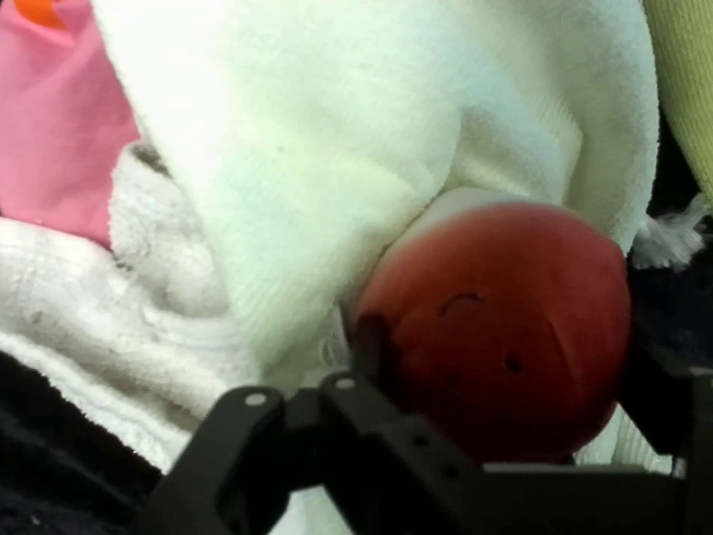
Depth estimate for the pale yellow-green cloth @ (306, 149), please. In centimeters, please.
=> About 15cm.
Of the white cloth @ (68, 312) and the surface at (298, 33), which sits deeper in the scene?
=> The white cloth @ (68, 312).
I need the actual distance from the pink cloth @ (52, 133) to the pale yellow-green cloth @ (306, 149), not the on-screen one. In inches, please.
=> About 3in.
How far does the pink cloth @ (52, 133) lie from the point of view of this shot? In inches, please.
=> About 7in.
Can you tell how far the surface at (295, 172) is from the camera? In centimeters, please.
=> About 15cm.
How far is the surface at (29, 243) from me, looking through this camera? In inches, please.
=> About 8in.
